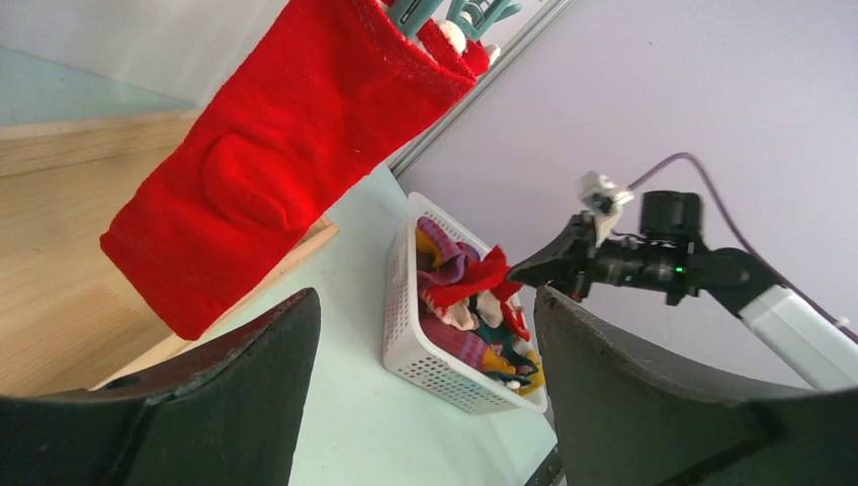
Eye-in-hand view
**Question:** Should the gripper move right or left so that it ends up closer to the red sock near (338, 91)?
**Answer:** left

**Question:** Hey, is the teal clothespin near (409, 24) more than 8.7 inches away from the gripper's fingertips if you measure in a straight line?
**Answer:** no

